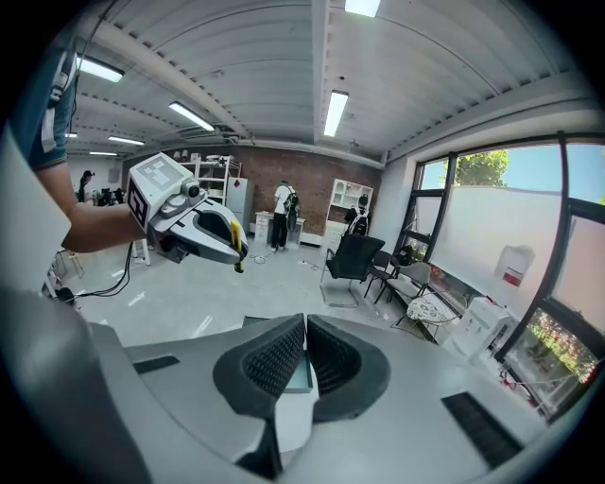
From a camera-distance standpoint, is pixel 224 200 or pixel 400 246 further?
pixel 224 200

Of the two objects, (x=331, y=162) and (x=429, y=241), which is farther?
(x=331, y=162)

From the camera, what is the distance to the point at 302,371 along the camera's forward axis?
1.441ft

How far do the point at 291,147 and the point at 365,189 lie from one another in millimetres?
2577

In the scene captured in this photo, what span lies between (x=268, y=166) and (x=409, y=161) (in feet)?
13.350

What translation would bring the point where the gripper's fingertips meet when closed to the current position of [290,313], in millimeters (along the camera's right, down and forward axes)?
(-154, 878, 1702)

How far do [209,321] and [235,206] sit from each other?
3.402 m

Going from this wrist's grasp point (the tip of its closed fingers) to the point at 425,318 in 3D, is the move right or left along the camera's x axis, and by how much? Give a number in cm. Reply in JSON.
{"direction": "right", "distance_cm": 132.8}

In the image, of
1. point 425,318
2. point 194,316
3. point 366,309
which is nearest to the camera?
point 425,318

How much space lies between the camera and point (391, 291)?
7.761ft

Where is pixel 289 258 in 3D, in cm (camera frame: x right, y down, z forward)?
(-32.4, 35.9, 355.9)

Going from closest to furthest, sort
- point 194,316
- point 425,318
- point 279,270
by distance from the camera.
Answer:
1. point 425,318
2. point 194,316
3. point 279,270

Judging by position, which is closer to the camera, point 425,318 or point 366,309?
point 425,318

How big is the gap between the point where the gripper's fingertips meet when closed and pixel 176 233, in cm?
15.2

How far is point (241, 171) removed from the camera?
4.306 m

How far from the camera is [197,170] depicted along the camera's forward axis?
12.053 ft

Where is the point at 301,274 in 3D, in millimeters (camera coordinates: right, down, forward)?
(-32, 623, 2884)

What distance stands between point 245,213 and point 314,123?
10.134 feet

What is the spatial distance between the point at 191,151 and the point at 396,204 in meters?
7.344

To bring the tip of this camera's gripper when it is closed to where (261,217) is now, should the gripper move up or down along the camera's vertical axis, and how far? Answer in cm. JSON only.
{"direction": "up", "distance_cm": 84.0}

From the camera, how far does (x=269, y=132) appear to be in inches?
149.43

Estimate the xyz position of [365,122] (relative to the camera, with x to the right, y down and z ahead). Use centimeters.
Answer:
(139.2, -271.1, 244.1)

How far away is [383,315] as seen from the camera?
1.971 metres

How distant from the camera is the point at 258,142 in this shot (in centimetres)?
369.0

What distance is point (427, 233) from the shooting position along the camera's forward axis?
8.352 ft

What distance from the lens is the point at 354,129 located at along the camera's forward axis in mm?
2829

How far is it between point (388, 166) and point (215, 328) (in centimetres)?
542.8
